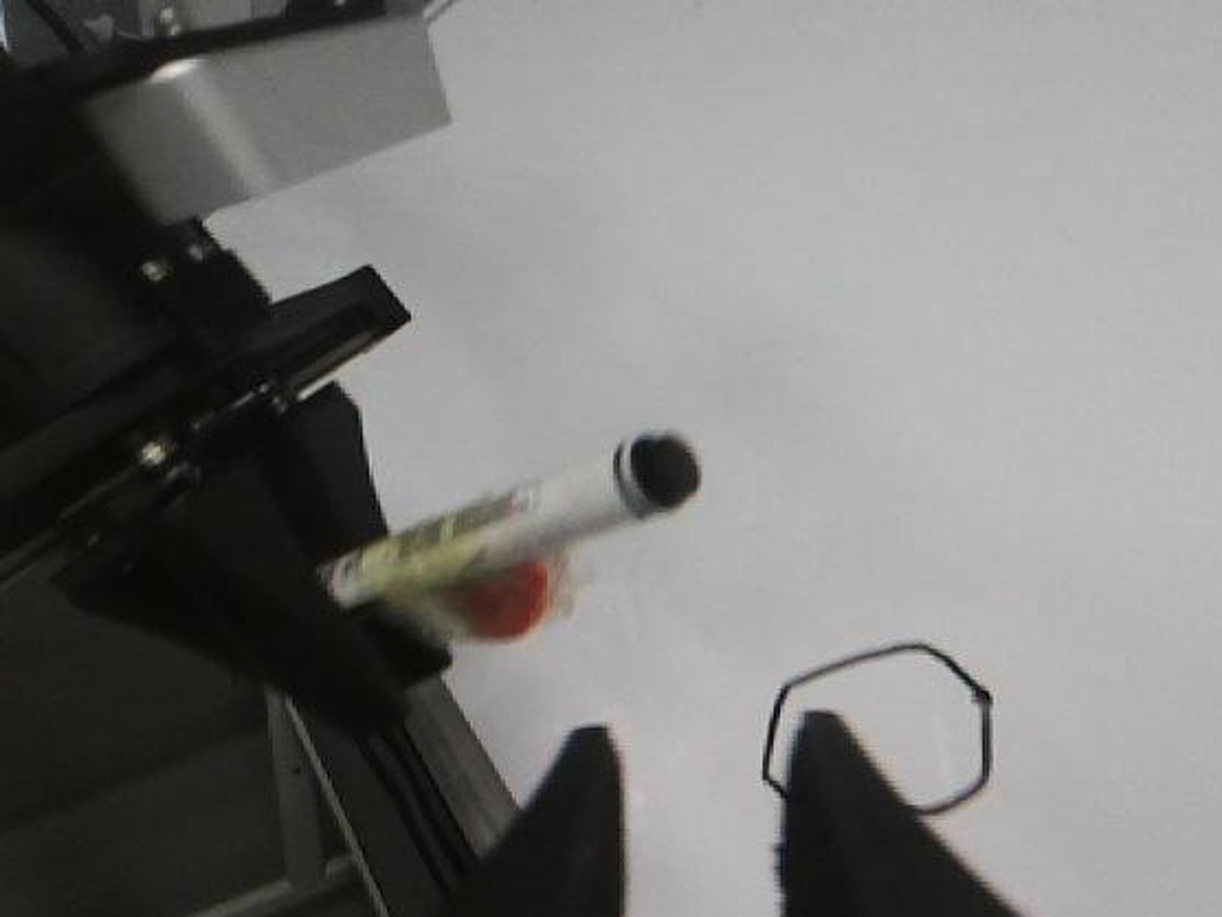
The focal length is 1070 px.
Would you mind estimating how wide the white marker seen at x=506, y=528 is? Measure in inches.
0.6 inches
i need the depth for the white marker seen at x=506, y=528
A. 14.2 inches B. 8.5 inches
B.
